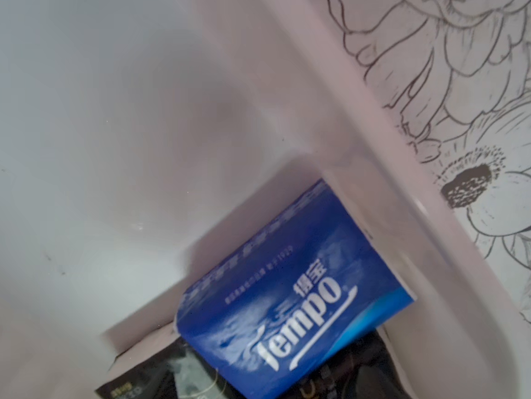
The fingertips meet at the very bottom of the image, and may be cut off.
end effector tip to the blue pack distance ... 31 millimetres
